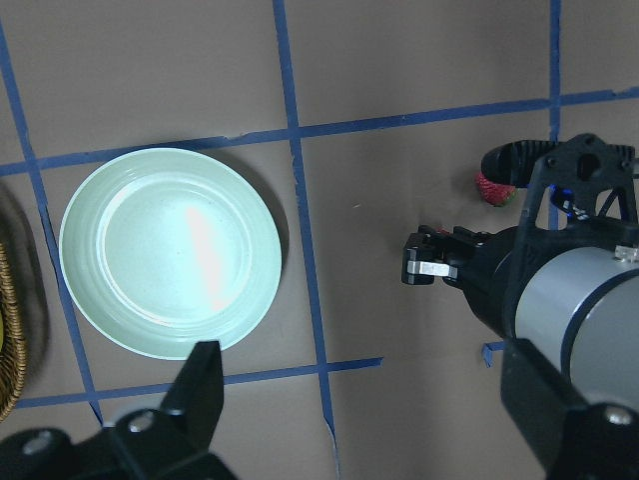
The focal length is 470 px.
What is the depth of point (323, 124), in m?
0.420
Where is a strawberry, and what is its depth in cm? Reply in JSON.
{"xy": [497, 194], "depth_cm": 41.3}
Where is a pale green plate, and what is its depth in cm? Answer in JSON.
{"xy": [172, 250], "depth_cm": 43.7}
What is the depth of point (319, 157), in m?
0.427
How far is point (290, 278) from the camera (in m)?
0.455
